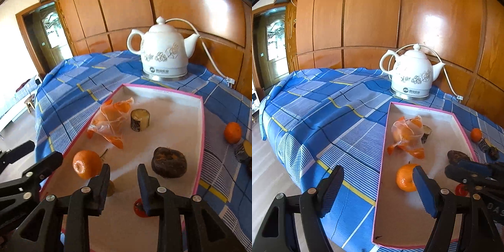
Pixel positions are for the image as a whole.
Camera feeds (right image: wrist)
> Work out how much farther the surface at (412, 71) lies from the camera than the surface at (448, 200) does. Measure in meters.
0.280 m
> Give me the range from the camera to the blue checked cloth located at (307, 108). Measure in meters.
0.328 m
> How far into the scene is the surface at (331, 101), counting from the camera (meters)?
0.327 m
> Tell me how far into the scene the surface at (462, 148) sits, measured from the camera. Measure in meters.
0.221 m
